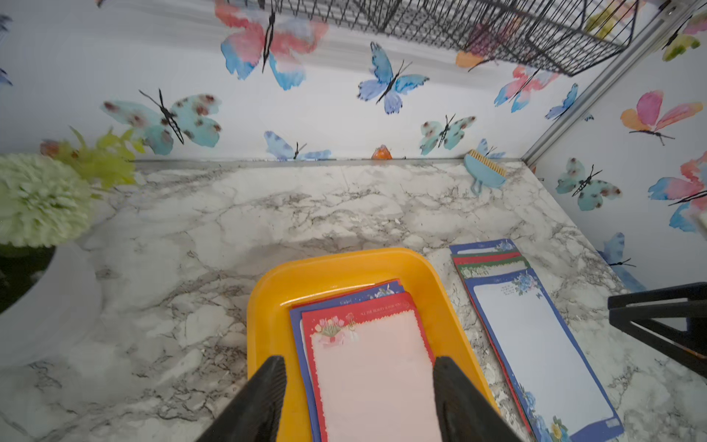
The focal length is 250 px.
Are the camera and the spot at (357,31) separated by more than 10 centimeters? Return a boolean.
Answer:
True
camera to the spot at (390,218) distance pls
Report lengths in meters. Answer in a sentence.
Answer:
Relative to the camera, the spot at (390,218) sits at a depth of 0.481 meters.
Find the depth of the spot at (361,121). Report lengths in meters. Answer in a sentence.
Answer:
In camera coordinates, the spot at (361,121) has a depth of 0.469 meters.
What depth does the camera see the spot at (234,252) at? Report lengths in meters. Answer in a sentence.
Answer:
The spot at (234,252) appears at a camera distance of 0.362 meters.
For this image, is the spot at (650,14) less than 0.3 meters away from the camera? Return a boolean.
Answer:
False
